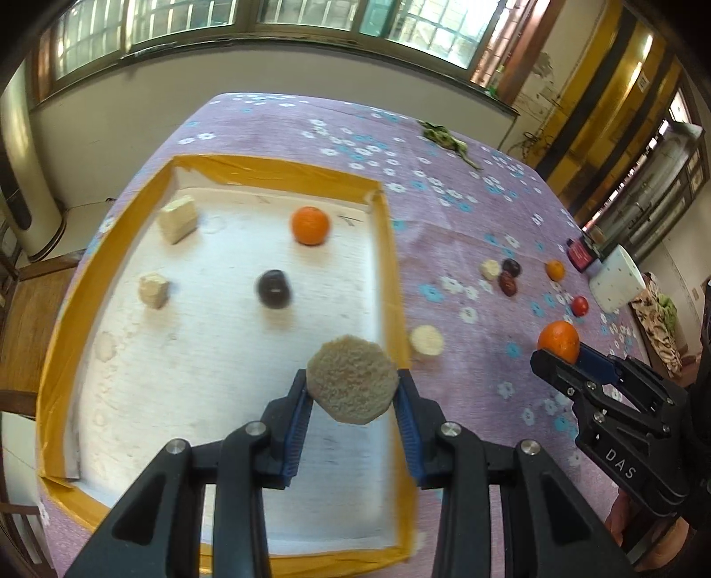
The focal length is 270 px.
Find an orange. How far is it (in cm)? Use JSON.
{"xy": [309, 223], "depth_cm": 22.2}
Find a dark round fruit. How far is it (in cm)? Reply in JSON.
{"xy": [272, 286], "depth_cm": 18.7}
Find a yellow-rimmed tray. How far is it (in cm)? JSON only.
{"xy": [233, 191], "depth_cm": 25.3}
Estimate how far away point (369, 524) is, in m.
0.134
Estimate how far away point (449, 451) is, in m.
0.070
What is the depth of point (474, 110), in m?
1.004
